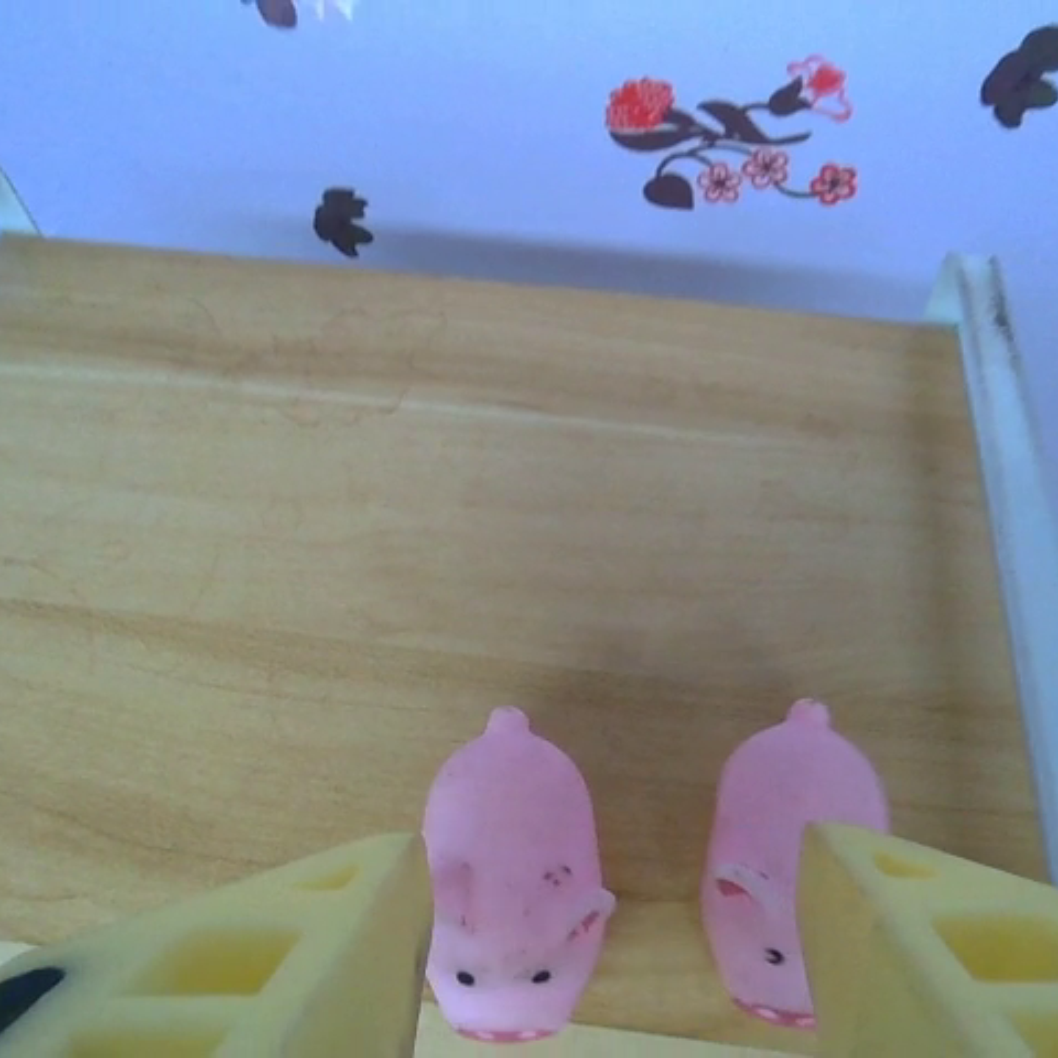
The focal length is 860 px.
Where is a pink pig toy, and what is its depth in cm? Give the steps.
Location: (796, 772)
Edges: (732, 995), (830, 728)
Span in the image = √((830 - 732)² + (995 - 728)²) = 284 px
Actual span ≈ 4.6 cm
Distance = focal length × actual span / span in the image = 860 × 4.6 / 284 = 13.9 cm
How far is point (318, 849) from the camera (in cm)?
15.9
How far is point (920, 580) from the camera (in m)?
0.197
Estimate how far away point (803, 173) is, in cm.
40.2
